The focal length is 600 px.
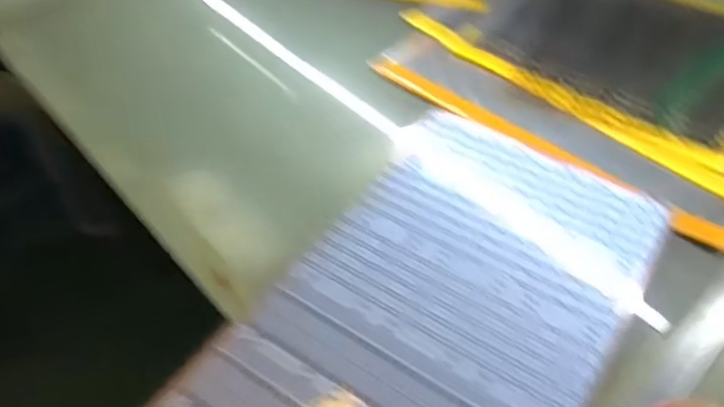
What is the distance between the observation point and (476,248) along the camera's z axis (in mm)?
665

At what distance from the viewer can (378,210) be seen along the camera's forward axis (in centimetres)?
71.5

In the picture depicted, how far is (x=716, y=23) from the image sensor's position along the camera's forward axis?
2.876ft

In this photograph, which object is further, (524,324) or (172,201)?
(172,201)

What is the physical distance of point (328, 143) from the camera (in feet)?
3.889

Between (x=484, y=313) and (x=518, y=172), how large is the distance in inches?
8.41

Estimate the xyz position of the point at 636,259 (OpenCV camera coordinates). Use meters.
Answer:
(0.304, 0.063, 0.635)

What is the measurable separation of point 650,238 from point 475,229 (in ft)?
0.656

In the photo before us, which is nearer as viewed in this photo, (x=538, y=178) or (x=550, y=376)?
(x=550, y=376)

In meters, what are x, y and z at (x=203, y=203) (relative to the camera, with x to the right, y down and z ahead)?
(-0.202, -0.002, 0.817)

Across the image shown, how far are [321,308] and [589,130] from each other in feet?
1.397

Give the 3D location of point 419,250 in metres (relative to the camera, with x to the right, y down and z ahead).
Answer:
(0.067, 0.052, 0.672)

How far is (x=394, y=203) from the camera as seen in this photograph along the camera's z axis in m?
0.719

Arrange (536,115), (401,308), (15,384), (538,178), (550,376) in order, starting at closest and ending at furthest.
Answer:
1. (550,376)
2. (401,308)
3. (538,178)
4. (536,115)
5. (15,384)

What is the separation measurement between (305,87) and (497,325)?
0.812m

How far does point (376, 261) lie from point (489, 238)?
0.426ft

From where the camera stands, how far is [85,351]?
138.5 cm

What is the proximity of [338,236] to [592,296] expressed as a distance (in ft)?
0.939

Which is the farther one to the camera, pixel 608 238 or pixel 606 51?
pixel 606 51

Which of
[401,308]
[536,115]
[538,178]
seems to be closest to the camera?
[401,308]

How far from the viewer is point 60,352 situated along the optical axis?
1.352 m

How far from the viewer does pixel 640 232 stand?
0.654 meters

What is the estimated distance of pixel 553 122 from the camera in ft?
2.627
